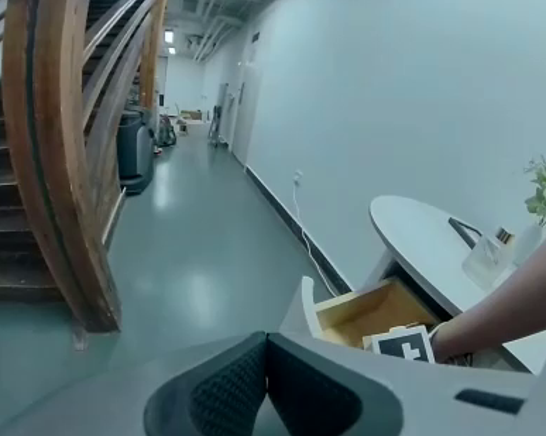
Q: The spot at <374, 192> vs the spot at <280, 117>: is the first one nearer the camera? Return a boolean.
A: true
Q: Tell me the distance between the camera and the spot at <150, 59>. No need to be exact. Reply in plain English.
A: Close to 5 feet.
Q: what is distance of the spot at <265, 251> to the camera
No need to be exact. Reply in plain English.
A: That's 5 feet.
